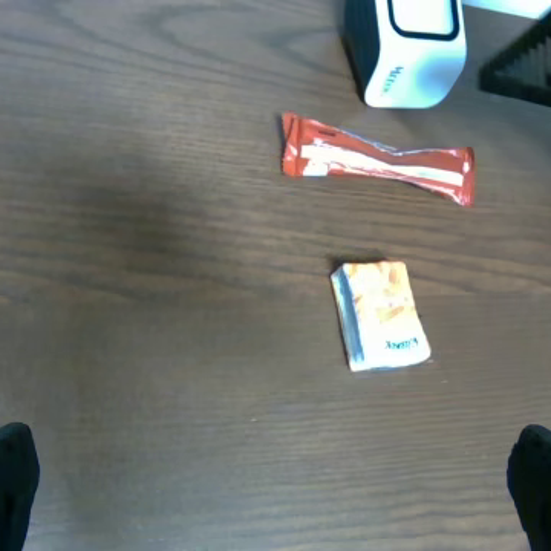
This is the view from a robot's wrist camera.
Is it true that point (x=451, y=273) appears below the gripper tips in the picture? No.
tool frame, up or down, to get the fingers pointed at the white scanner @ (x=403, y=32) Up.
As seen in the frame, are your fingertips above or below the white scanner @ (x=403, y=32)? Below.
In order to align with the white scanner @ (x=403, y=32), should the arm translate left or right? Right.
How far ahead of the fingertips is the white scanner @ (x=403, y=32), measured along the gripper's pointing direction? 37.9 centimetres.
